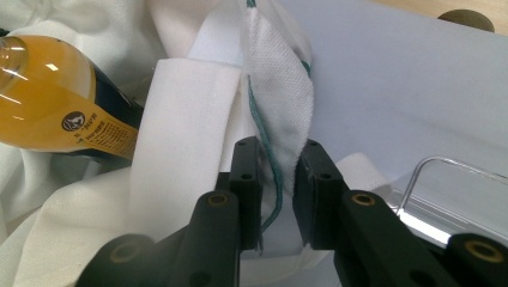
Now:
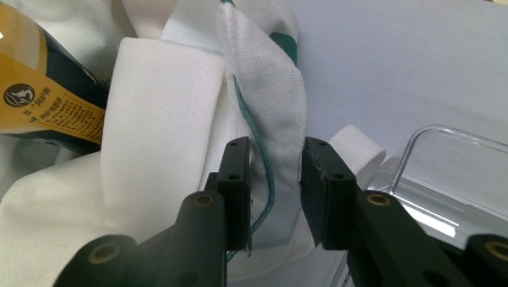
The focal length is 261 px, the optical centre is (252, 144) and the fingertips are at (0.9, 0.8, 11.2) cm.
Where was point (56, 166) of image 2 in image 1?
[91, 179]
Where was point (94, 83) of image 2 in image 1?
[128, 105]
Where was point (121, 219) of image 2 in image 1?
[142, 222]
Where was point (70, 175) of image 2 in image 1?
[102, 186]
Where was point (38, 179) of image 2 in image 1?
[75, 189]
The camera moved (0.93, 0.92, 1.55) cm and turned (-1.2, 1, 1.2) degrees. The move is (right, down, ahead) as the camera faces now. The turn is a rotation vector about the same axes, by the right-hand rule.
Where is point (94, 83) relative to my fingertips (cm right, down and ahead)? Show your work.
Match in image 1: (128, 105)
Lens distortion: small
With the camera's turn undone = (128, 105) rotated by (1.2, -1, -1.2) degrees = (121, 102)
Parallax in x = 121 − 94 = 27 px
Pixels from centre = 121 − 252 = -131 px
Depth = (focal length × move right − pixels from centre × move ahead) / parallax = (261 × 0.93 − (-131) × 1.55) / 27 = (242.73 − (-203.05)) / 27 = 445.78 / 27 = 16.5 cm
Right of the camera ≈ -10.2 cm
Down from the camera ≈ -3.9 cm
Offset = (right, down, depth) − fingertips = (-10.2, -3.9, 16.5) − (0.9, 0.8, 11.2) = (-11.1, -4.7, 5.3) cm
Would the fingertips close on that exact spot? no
